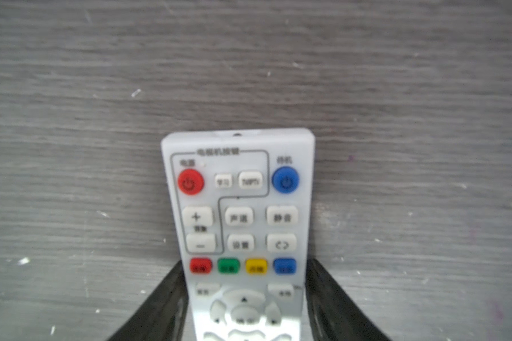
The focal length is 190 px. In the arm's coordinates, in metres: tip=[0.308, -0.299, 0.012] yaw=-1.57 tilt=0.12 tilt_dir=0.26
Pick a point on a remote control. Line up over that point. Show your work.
Remote control: pixel (239, 212)
Going straight down, the gripper lands at: (243, 273)
Offset right in the picture ~ -0.001 m
Offset up in the picture ~ 0.042 m
Picture right, in the arm's axes = (cos(yaw), sin(yaw)) = (cos(-1.57), sin(-1.57)) = (0.001, -1.000)
Picture up, in the arm's axes = (-sin(yaw), cos(yaw)) = (1.000, 0.001)
Move = offset right * picture right + offset up * picture up = -0.001 * (0.001, -1.000) + 0.042 * (1.000, 0.001) = (0.042, 0.001) m
Goal = tip + move = (0.308, -0.299) + (0.042, 0.001) = (0.350, -0.298) m
Length of the move = sqrt(0.042**2 + 0.001**2) = 0.042 m
Lined up before the move (within 0.02 m)? 0.042 >= 0.02, so no
